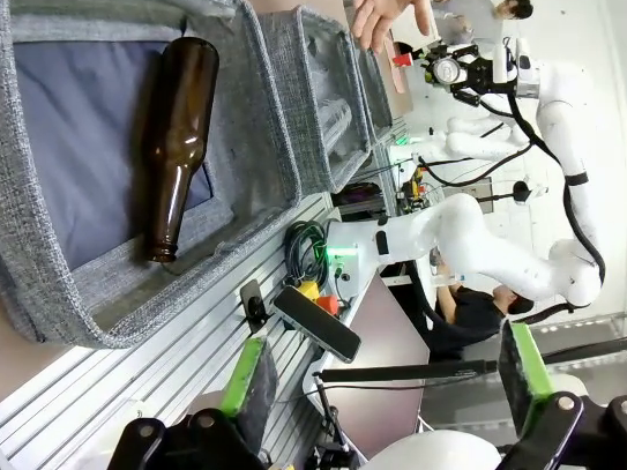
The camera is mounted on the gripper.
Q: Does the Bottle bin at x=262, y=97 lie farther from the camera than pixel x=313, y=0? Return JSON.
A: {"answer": false}
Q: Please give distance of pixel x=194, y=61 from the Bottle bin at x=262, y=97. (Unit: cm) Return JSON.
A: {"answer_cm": 9.3}
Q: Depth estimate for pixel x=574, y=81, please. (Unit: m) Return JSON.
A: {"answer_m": 0.664}
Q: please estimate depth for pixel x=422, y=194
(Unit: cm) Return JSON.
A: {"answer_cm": 245.8}
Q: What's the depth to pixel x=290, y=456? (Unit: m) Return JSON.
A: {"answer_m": 0.736}
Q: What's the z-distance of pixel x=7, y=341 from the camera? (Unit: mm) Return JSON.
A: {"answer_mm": 200}
